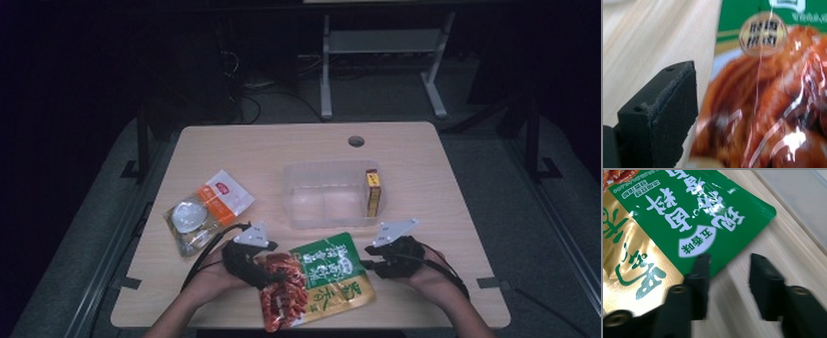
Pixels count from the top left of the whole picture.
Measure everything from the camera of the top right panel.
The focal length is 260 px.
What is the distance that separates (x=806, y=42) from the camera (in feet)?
0.40

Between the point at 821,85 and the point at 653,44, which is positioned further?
the point at 653,44

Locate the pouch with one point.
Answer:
(825,66)

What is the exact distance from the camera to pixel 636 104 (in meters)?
0.07

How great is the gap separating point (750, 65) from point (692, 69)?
4.3cm

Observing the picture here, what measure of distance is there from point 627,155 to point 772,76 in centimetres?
7.2

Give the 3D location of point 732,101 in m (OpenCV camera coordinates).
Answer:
(0.008, 0.008, 0.123)

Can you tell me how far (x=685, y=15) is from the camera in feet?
0.49

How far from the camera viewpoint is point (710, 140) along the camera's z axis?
0.12m

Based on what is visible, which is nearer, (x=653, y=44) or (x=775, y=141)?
(x=775, y=141)

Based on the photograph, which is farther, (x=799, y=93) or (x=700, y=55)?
(x=700, y=55)

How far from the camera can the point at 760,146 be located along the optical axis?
112 mm

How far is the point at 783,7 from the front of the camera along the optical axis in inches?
5.30

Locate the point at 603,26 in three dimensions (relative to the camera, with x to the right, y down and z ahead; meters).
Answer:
(-0.059, -0.031, 0.152)

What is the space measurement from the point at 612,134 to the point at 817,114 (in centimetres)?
8.1

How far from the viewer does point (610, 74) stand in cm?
14.1

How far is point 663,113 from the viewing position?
0.242 feet

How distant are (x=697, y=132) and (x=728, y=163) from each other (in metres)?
0.02
